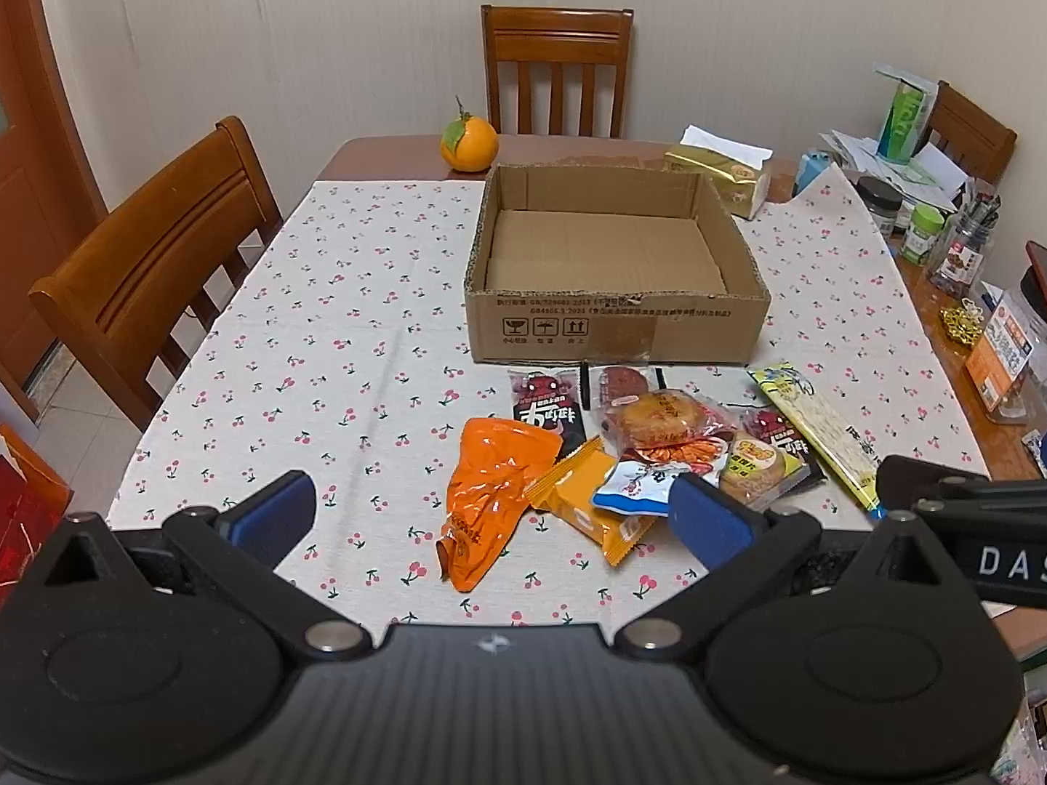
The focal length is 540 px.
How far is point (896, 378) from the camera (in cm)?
43.8
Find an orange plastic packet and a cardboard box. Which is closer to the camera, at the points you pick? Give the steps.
Orange plastic packet: pixel (505, 458), depth ≈ 38.1 cm
Cardboard box: pixel (598, 264), depth ≈ 55.0 cm
Comparison: 38.1 < 55.0
Closer to the camera: orange plastic packet
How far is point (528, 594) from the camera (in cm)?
32.4
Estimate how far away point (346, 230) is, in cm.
64.0
